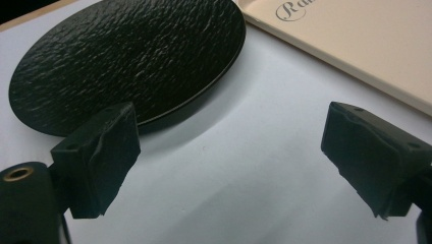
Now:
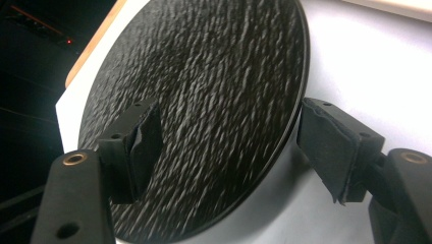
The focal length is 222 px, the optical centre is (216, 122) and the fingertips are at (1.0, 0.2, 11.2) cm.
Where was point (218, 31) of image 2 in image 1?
[186, 24]
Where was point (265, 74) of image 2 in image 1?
[214, 50]
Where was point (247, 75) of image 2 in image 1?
[201, 50]
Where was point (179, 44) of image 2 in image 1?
[152, 25]
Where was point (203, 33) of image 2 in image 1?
[174, 23]
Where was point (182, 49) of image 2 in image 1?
[154, 28]
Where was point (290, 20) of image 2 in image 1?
[237, 25]
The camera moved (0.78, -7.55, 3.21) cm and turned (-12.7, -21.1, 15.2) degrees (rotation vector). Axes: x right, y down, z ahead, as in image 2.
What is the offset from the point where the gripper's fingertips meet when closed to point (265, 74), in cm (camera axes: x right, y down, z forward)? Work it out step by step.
Same point in image 1: (214, 50)
Lens distortion: small
With the camera's turn undone = (214, 50) rotated by (12.7, 21.1, -15.2) degrees = (273, -24)
Disparity in y = -24 - 74 = -98 px
Pixels from centre = -24 - 122 = -146 px
Depth = (focal length * move down - pixels from centre * move ahead) / disparity = (222 * (-7.55) - (-146) * 3.21) / (-98) = (-1676.1 - (-468.66)) / (-98) = -1207.44 / (-98) = 12.3 cm
Right of the camera = (x - centre x) * depth / focal length = (265 - 216) * 12.3 / 222 = 2.7 cm
Down from the camera = (y - centre y) * depth / focal length = (74 - 122) * 12.3 / 222 = -2.7 cm
From the fingertips = (right, down, depth) - fingertips = (2.7, -2.7, 12.3) - (1.0, 0.2, 11.2) = (1.7, -2.9, 1.1) cm
Between the fingers? no
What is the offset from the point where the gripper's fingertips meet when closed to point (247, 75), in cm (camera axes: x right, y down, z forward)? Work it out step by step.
Same point in image 1: (201, 50)
Lens distortion: small
With the camera's turn undone = (201, 50) rotated by (12.7, 21.1, -15.2) degrees = (258, -17)
Disparity in y = -17 - 75 = -92 px
Pixels from centre = -17 - 122 = -139 px
Depth = (focal length * move down - pixels from centre * move ahead) / disparity = (222 * (-7.55) - (-139) * 3.21) / (-92) = (-1676.1 - (-446.19)) / (-92) = -1229.91 / (-92) = 13.4 cm
Right of the camera = (x - centre x) * depth / focal length = (247 - 216) * 13.4 / 222 = 1.9 cm
Down from the camera = (y - centre y) * depth / focal length = (75 - 122) * 13.4 / 222 = -2.8 cm
From the fingertips = (right, down, depth) - fingertips = (1.9, -2.8, 13.4) - (1.0, 0.2, 11.2) = (0.9, -3.0, 2.2) cm
Between the fingers? no
